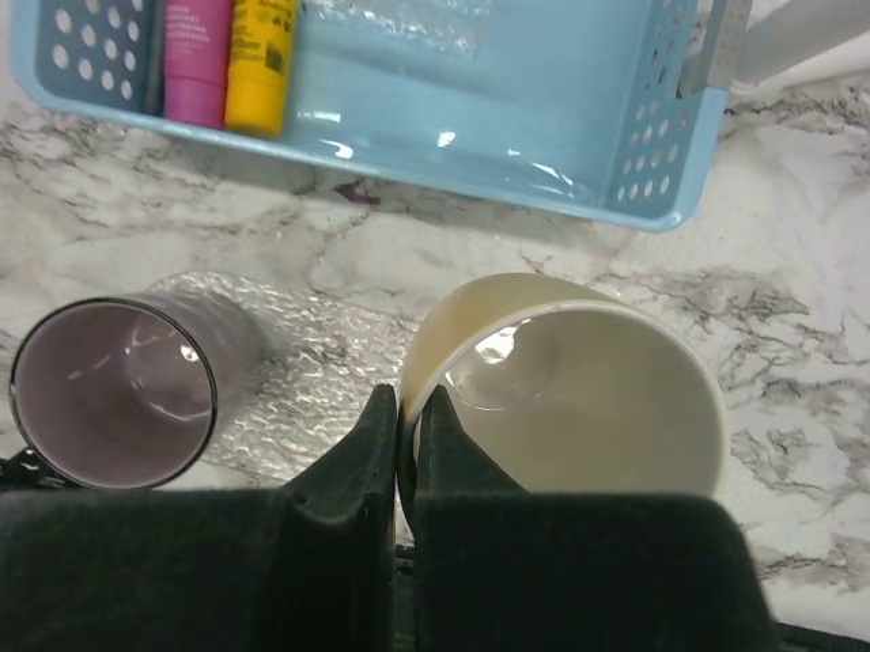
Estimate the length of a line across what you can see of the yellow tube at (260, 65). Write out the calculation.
True size ~ 2.9 cm
Endpoints: (230, 62), (289, 69)
Size in the image = sqrt((289 - 230)**2 + (69 - 62)**2) = 59 px
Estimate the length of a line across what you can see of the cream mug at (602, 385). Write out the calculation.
True size ~ 8.4 cm
Endpoints: (401, 395), (714, 380)
Size in the image = sqrt((714 - 401)**2 + (395 - 380)**2) = 313 px
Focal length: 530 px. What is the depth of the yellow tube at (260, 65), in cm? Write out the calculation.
Distance from the camera = focal length * true size / size in the image = 530 * 2.9 / 59 = 26.1 cm
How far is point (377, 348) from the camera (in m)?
0.322
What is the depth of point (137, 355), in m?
0.307
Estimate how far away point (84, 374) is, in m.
0.265
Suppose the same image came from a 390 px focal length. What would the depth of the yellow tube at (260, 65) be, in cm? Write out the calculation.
Distance from the camera = focal length * true size / size in the image = 390 * 2.9 / 59 = 19.2 cm
